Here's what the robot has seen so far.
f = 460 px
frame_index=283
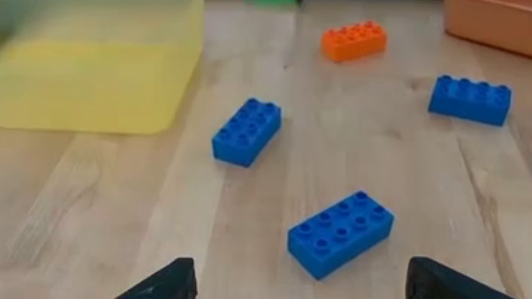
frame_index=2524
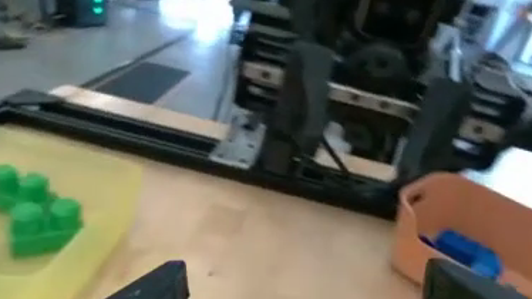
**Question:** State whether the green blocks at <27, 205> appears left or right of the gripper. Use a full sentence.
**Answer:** The side of the gripper that the green blocks at <27, 205> is on is the left.

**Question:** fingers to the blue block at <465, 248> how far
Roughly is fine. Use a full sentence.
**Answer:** The gap from the gripper tips to the blue block at <465, 248> is around 45 cm.

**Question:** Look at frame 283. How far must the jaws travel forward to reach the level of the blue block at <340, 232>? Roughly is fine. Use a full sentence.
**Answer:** The gripper's remaining advance to be level with the blue block at <340, 232> is 17 cm.

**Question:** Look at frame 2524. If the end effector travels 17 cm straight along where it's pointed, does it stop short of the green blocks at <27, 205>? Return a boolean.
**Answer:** True

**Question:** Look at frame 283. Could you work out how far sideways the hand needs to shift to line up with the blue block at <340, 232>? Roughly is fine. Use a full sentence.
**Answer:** The left/right displacement of the blue block at <340, 232> relative to the tool tip is 4 cm right.

